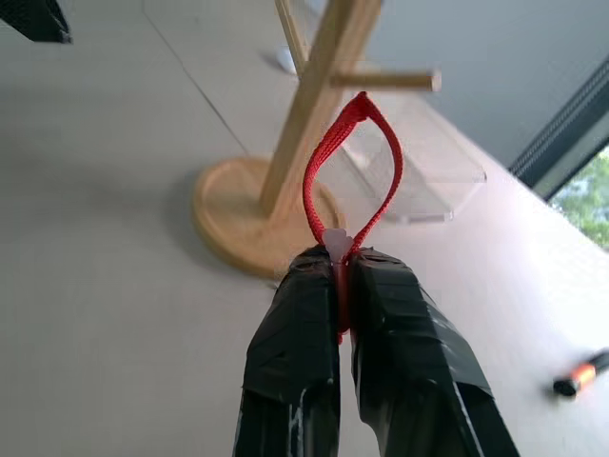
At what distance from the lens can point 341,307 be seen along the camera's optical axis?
82 millimetres

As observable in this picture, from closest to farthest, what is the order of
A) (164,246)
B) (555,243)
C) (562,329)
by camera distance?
(164,246), (562,329), (555,243)

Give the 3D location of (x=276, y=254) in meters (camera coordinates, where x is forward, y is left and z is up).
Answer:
(0.278, 0.017, -0.020)

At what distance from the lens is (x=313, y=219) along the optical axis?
0.104m

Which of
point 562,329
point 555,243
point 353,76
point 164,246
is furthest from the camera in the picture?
point 555,243

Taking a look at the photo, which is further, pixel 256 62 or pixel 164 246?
pixel 256 62

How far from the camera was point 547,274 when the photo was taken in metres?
0.411

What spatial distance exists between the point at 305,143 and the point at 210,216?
0.306 ft

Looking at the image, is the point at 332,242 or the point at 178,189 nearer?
the point at 332,242

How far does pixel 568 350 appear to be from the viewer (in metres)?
0.334

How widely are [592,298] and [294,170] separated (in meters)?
0.380

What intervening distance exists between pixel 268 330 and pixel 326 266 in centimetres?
2.3

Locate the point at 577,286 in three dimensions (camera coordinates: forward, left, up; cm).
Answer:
(41.7, -31.3, -6.5)

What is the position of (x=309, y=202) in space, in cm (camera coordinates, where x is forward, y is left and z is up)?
(10.6, -0.3, 0.7)

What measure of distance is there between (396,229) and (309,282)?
30.8cm

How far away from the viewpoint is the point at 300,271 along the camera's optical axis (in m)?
0.079

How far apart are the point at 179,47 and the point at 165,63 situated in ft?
0.192

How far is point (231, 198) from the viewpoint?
0.990ft

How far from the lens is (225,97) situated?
435 millimetres

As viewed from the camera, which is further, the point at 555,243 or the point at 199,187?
the point at 555,243

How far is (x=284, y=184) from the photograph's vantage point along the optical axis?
256 mm

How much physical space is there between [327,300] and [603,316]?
45.7 cm

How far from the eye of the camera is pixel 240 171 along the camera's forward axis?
0.327 metres
